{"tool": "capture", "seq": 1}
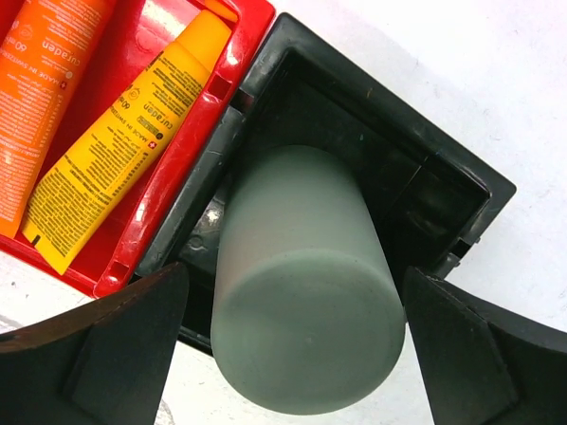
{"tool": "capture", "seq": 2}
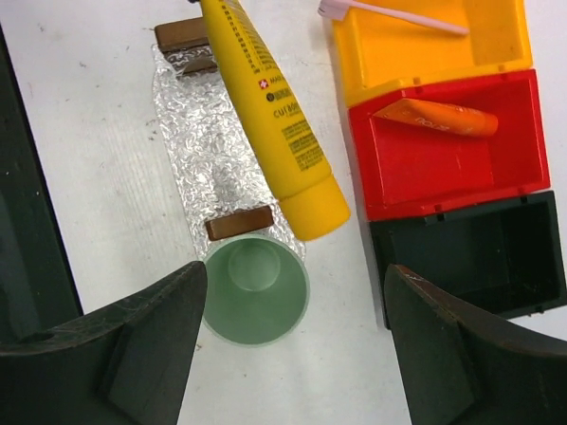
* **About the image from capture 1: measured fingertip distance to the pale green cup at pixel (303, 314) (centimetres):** 4.1
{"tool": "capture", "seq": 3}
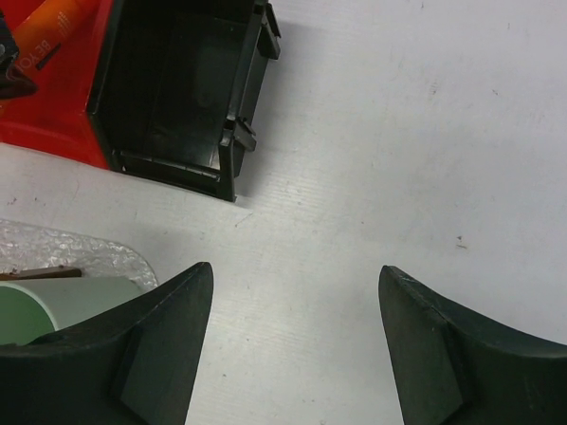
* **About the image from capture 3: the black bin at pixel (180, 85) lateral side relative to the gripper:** left
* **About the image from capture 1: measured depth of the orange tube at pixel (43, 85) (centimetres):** 17.0
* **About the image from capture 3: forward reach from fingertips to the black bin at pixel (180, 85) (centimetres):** 25.7
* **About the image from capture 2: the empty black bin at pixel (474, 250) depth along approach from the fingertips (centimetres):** 18.2
